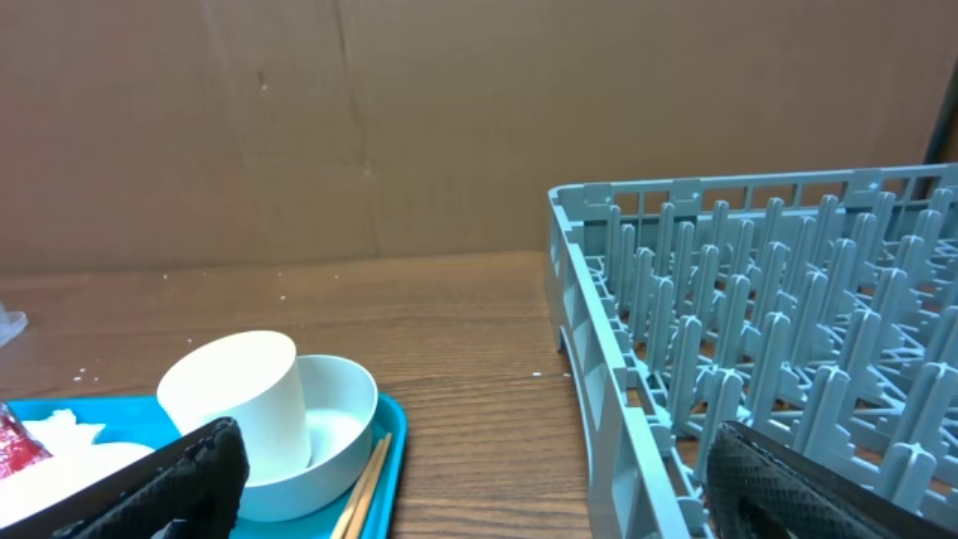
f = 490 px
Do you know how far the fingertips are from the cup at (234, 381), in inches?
about 9 inches

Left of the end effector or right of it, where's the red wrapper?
left

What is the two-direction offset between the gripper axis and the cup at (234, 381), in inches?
left 5 inches and down 4 inches

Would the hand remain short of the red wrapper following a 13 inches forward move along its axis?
no

